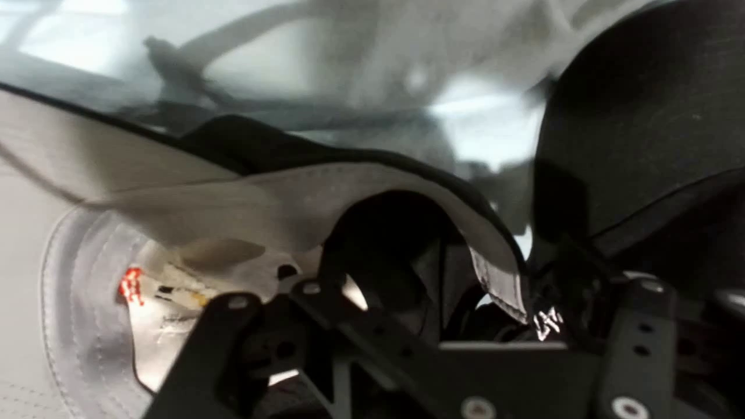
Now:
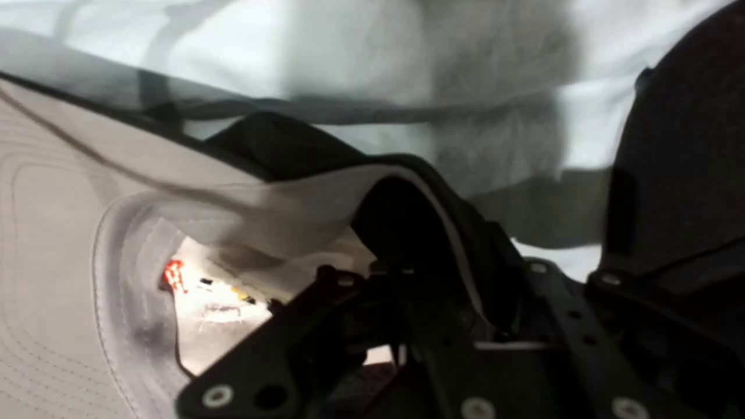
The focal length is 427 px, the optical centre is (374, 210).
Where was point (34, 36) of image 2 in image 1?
out of view
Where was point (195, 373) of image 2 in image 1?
[154, 389]
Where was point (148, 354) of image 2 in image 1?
[102, 372]
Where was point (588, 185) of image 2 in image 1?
[518, 177]
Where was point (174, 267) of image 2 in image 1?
[132, 277]
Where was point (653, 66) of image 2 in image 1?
[557, 78]
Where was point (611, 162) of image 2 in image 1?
[532, 157]
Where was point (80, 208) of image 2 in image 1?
[32, 219]
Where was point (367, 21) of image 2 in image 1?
[323, 37]
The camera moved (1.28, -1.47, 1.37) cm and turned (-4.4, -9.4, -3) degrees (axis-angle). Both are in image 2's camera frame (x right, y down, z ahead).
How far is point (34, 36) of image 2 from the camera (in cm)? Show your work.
Match in image 1: out of view, so can't triangulate
Depth ≈ 14.7 cm
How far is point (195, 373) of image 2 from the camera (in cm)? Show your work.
Match in image 1: (154, 389)
Lens distortion: small
Corrected for the turn = (154, 389) rotated by (4.4, 9.4, 3) degrees = (234, 332)
Shift in y = 332 - 373 = -41 px
Pixels from centre = 332 - 210 = 122 px
Depth = (focal length * move down - pixels from centre * move ahead) / shift = (427 * (-1.47) - 122 * 1.37) / (-41) = (-627.69 - 167.14) / (-41) = -794.83 / (-41) = 19.4 cm
